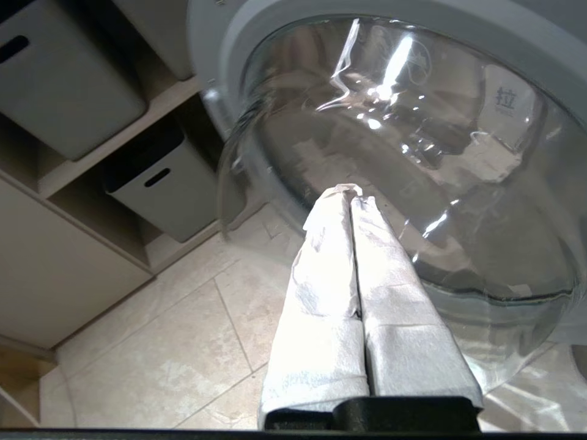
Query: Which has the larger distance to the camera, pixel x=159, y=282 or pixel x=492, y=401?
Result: pixel x=159, y=282
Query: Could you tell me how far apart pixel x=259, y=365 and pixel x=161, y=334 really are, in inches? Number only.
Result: 13.8
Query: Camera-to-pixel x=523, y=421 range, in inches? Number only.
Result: 27.0
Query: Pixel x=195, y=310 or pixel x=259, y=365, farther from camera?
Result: pixel x=195, y=310
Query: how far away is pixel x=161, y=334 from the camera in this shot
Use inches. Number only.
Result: 45.5
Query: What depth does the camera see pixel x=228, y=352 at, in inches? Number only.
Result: 40.7
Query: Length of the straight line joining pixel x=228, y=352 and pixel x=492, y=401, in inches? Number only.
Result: 24.7
